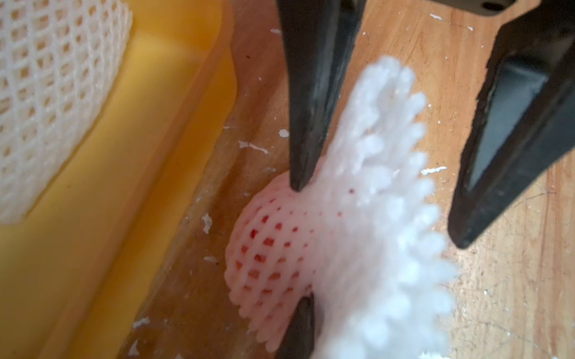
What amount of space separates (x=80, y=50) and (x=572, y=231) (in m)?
0.319

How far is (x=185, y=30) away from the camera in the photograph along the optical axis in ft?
0.673

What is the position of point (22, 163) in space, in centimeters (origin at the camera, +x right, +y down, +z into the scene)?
(-12.6, -0.9, 15.9)

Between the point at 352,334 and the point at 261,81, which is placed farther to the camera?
the point at 261,81

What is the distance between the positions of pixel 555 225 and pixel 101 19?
311 mm

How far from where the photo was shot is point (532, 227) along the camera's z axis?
0.161 meters

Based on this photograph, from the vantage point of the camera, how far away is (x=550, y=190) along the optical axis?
168mm

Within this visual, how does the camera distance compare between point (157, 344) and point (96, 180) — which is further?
point (96, 180)

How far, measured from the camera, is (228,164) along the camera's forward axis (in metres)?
0.190

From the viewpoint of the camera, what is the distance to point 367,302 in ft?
0.246

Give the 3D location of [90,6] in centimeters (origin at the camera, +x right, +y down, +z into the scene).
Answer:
(-11.1, -9.4, 17.2)

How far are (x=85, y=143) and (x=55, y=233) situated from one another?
0.052 meters

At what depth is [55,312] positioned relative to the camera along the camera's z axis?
16.7 centimetres

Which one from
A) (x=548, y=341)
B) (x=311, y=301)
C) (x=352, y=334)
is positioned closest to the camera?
(x=352, y=334)

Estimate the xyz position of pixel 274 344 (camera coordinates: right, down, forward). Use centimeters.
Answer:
(-0.4, 6.0, 11.7)

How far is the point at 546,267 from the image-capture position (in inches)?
6.03

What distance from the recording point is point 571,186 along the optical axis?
16.7cm

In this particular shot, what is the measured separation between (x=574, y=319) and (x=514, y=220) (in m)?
0.058

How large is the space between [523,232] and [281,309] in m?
0.163

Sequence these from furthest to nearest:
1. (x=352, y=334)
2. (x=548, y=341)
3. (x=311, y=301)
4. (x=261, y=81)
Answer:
(x=261, y=81)
(x=548, y=341)
(x=311, y=301)
(x=352, y=334)

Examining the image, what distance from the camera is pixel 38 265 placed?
0.175 m

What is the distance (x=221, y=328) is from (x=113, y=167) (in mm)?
112

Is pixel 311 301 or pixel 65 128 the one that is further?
pixel 65 128
